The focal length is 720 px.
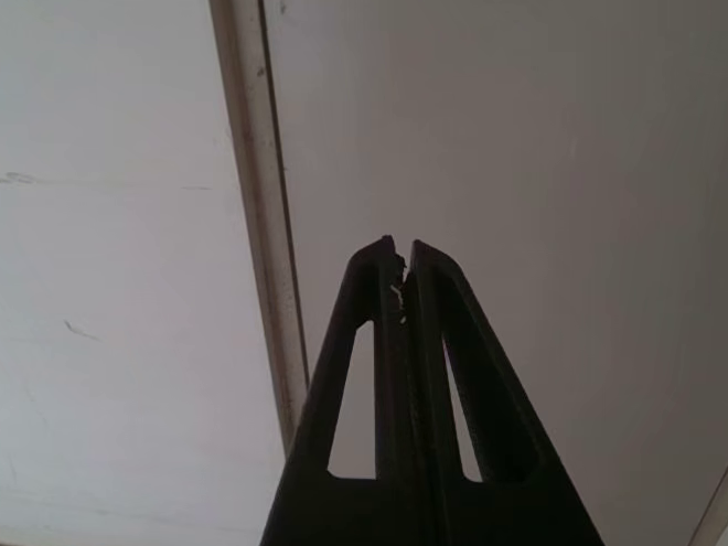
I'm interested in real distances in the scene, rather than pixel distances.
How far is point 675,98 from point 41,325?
0.68m

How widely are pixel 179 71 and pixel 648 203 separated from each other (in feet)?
1.36

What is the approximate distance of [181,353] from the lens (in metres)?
0.81

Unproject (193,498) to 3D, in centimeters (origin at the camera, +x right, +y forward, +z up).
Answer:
(-24.0, 100.0, -31.6)

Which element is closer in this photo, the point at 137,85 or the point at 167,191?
the point at 137,85

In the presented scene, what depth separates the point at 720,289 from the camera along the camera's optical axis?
69.2 cm

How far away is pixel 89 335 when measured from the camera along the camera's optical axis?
81.0 cm

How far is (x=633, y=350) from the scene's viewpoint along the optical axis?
2.479 feet

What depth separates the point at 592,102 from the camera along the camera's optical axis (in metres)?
0.59

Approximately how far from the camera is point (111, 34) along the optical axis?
0.58m

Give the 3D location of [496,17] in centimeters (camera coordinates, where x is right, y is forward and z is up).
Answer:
(10.1, 56.2, 19.5)

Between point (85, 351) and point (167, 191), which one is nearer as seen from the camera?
point (167, 191)

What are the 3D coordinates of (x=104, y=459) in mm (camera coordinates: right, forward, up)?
(-355, 969, -254)

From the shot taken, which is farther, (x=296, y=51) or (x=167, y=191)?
(x=167, y=191)

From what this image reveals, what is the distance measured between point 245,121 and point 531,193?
0.26m

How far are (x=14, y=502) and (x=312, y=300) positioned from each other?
25.91 inches

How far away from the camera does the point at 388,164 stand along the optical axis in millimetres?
657

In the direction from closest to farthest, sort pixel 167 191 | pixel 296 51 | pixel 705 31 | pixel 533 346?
pixel 705 31
pixel 296 51
pixel 167 191
pixel 533 346

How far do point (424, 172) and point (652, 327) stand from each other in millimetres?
285

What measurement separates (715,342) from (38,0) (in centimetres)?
69.1

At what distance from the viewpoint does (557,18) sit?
0.56 meters

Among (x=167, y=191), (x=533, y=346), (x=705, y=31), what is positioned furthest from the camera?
(x=533, y=346)

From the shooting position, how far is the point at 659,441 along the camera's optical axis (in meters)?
0.84
